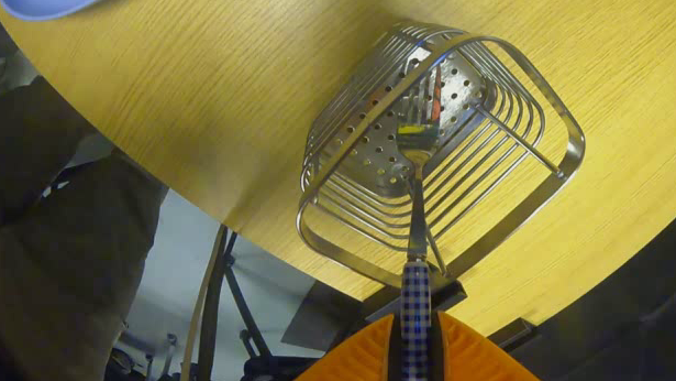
Work out whether the surface at x=242, y=177 or the surface at x=597, y=371 is the more distant one.
=> the surface at x=597, y=371
Give an estimate of the distance between the surface at x=181, y=189 and the surface at x=654, y=164.
=> 397mm
Distance to the surface at x=523, y=261 exceeds distance to the surface at x=505, y=166 by how much?
=> 51mm
Tell me the distance from the viewpoint to the surface at x=262, y=181.
=> 234mm
Less than 100mm between the lens and the surface at x=654, y=164?
=> no
Distance from camera to the surface at x=181, y=189: does it exceed 300mm?
=> no
How far is the surface at x=597, y=371 to the surface at x=523, y=261?
=> 386mm
